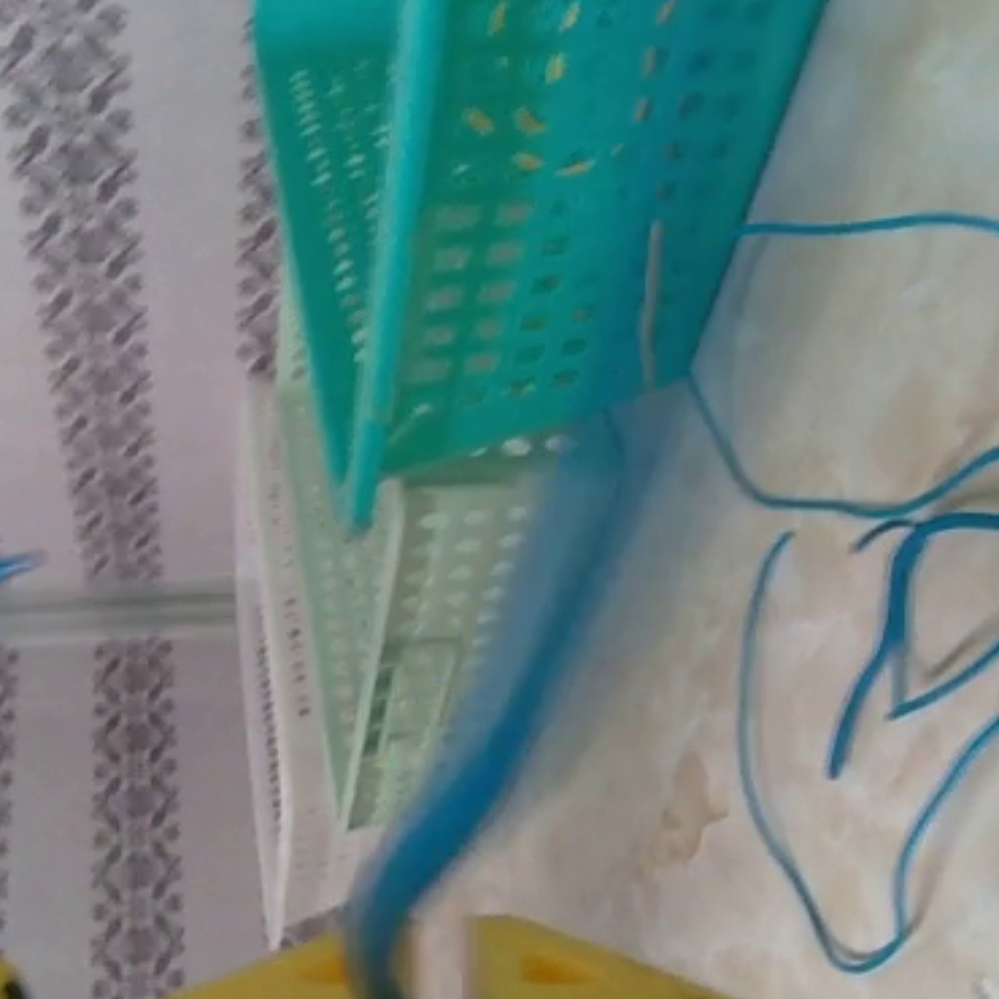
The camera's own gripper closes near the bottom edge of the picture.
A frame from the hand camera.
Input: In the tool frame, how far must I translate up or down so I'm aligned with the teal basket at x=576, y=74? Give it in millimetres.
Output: 69 mm up
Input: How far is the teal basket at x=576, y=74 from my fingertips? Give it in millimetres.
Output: 182 mm
